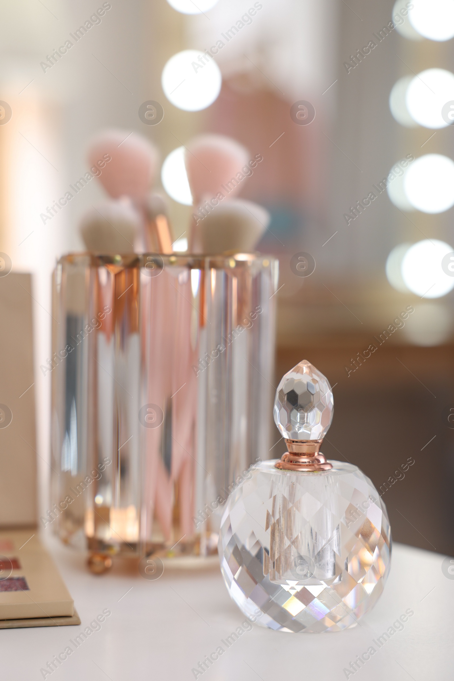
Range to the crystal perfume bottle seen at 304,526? 35.9 centimeters or so.
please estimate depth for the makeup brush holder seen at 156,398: The makeup brush holder seen at 156,398 sits about 41.6 centimeters away.
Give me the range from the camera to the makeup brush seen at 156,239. Estimated at 44.3 centimeters.
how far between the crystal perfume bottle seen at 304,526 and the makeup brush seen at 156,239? Straight line: 14.6 centimeters.
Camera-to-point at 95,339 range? The camera is 42.2 centimeters from the point at 95,339.
